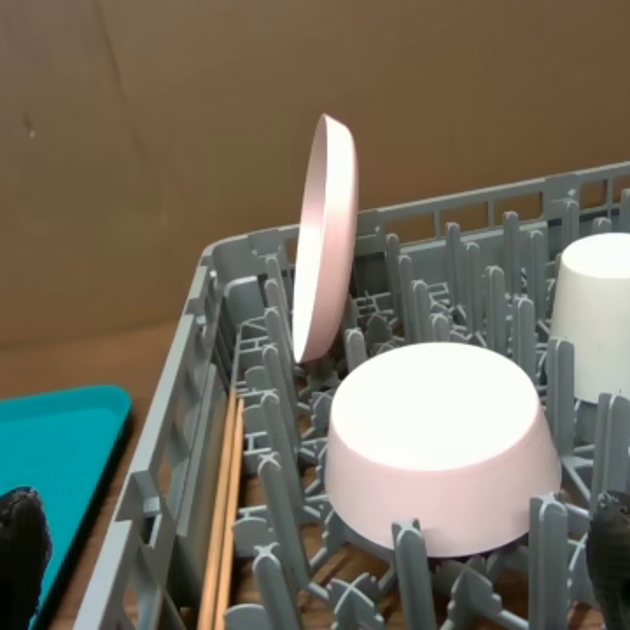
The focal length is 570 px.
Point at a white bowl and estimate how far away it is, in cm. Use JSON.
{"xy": [443, 455], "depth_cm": 23.9}
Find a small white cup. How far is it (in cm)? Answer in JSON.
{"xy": [613, 294], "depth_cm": 31.1}
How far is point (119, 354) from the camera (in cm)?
59.4
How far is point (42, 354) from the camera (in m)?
0.630
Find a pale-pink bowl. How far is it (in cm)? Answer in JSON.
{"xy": [329, 207], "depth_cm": 34.1}
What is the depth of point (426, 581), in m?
0.208
